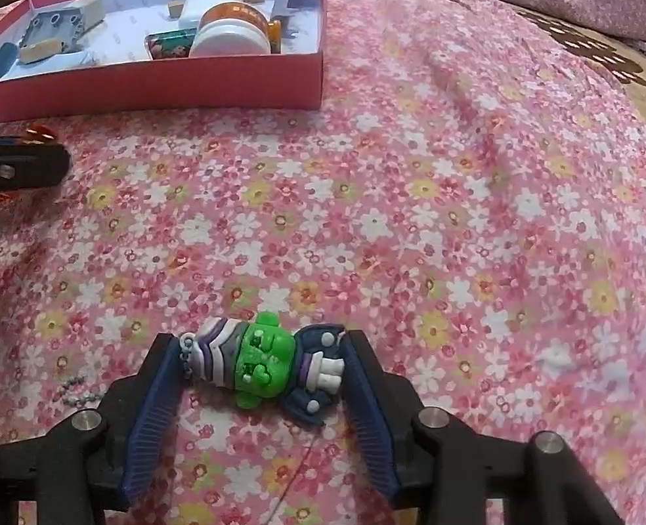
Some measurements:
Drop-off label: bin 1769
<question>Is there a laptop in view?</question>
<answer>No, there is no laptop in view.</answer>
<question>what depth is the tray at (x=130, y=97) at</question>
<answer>About 17.8 cm</answer>
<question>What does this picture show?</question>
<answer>A gripper with blue pads holds a small green-faced toy figure above a pink floral cloth, with an open box of small items nearby.</answer>
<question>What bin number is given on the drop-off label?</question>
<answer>Bin 1769</answer>
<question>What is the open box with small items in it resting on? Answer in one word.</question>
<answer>Cloth</answer>
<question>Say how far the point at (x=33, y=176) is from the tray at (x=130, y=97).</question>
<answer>About 7.3 cm</answer>
